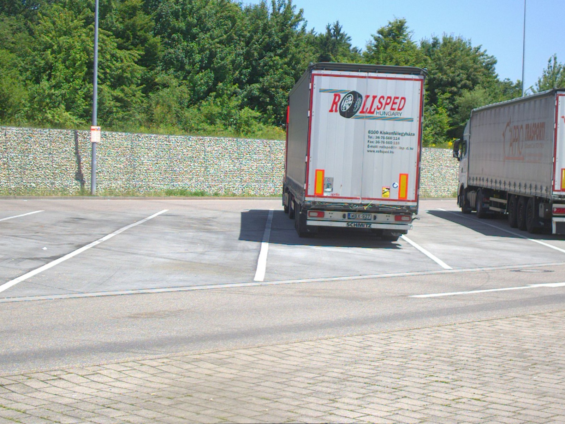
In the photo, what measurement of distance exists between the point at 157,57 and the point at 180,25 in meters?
2.28

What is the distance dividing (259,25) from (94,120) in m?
12.7

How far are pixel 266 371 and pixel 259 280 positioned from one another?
1015 centimetres

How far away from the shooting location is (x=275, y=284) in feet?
60.9

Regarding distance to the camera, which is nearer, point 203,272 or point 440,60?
point 203,272

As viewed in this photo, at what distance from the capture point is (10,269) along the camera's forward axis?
19.2 m

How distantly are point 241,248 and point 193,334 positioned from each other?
13.2 meters

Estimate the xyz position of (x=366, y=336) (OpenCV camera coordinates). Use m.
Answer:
(0.75, 1.10, 10.76)

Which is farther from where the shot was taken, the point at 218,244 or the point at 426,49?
the point at 426,49

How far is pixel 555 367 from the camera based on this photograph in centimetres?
938

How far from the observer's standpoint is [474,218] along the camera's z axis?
41.0 metres

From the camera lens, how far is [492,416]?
7.52m

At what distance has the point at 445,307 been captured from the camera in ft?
48.8

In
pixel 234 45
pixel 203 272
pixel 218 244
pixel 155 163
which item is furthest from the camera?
pixel 234 45

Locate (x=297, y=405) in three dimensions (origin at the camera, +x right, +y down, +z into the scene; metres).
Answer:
(0.10, 1.22, 7.69)

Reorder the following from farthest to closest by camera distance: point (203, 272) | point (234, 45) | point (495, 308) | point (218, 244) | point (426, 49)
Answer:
point (426, 49)
point (234, 45)
point (218, 244)
point (203, 272)
point (495, 308)

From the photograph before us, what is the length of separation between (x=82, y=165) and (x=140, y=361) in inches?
1570

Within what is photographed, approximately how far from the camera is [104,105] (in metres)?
51.8

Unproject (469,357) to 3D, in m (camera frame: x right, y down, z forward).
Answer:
(1.52, 1.17, 9.81)

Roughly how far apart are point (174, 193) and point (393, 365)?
40814 mm

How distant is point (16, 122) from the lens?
48.3 m

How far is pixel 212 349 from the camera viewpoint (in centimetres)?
1077
